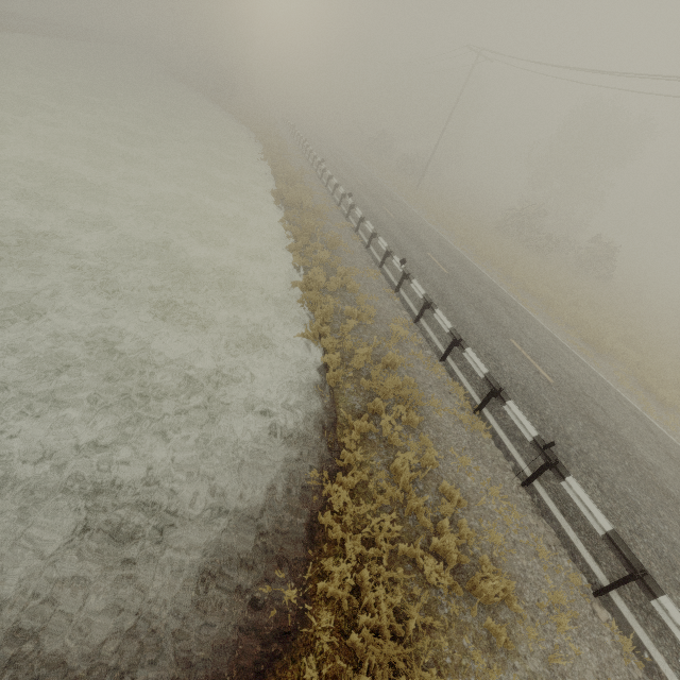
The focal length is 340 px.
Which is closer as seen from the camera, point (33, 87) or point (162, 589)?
point (162, 589)

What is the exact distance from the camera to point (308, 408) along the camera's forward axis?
25.2ft

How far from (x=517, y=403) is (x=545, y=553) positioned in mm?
4195

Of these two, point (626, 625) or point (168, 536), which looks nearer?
point (168, 536)

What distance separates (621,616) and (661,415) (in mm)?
9855

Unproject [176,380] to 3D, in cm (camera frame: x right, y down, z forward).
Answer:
(-352, 88, 733)

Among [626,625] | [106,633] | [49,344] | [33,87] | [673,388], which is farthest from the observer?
[33,87]

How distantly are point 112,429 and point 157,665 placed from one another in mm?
3589

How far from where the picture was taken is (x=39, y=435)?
18.2 ft

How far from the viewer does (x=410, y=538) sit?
577 centimetres

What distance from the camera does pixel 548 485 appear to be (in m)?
7.49

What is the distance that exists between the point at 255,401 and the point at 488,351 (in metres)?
7.99

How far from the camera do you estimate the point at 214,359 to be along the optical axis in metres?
8.19

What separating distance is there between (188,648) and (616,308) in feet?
92.6

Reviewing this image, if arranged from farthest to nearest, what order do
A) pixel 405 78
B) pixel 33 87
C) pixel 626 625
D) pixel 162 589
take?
1. pixel 405 78
2. pixel 33 87
3. pixel 626 625
4. pixel 162 589

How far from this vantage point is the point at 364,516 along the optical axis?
19.5 feet

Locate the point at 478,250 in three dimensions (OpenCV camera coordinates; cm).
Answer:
(919, -595, 2255)
